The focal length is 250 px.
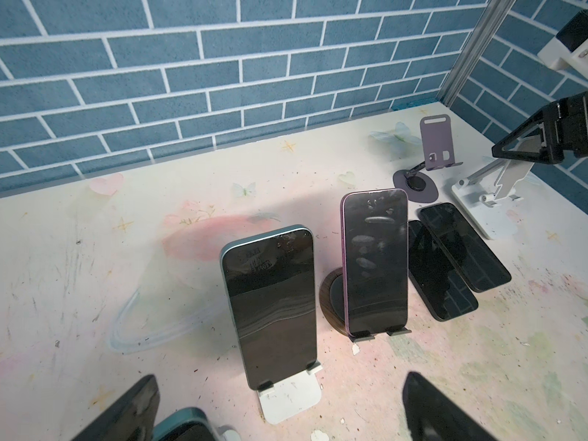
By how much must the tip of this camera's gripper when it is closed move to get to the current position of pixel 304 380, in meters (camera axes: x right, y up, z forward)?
(0.016, -0.108, 0.170)

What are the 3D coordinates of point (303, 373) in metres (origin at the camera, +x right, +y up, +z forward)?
(0.009, -0.159, 0.265)

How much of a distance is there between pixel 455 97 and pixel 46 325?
93.4 cm

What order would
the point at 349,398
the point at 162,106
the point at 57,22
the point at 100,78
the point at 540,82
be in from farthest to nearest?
the point at 540,82, the point at 162,106, the point at 100,78, the point at 57,22, the point at 349,398

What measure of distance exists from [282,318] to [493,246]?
0.407m

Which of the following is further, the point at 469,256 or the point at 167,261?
the point at 469,256

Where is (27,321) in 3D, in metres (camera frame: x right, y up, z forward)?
(-0.314, -0.111, 0.265)

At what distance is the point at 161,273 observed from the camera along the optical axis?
12.55 inches

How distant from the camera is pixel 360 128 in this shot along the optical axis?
56.9 cm

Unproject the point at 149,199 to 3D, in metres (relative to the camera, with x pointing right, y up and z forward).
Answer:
(-0.234, 0.031, 0.386)

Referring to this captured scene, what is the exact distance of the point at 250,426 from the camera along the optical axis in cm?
23.7

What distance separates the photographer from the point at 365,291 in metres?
0.260

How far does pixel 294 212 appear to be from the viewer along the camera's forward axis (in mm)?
409

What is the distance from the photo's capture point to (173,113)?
1.393 feet

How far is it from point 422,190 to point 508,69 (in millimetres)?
369

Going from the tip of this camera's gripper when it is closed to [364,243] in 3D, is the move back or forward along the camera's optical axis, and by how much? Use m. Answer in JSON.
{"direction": "forward", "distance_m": 0.163}

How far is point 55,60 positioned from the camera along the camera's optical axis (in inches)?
12.35

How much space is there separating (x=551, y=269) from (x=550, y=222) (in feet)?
0.356

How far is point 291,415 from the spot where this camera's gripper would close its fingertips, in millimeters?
200

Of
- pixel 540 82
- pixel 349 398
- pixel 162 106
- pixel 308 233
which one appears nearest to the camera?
pixel 308 233

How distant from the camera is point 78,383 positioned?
0.238 meters

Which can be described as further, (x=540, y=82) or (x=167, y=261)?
(x=540, y=82)

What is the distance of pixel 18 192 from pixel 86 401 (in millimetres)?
358

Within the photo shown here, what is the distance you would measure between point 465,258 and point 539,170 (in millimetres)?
388

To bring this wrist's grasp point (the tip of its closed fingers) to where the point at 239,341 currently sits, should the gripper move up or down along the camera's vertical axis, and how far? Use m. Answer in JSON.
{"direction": "down", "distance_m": 0.035}

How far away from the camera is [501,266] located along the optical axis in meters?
0.391
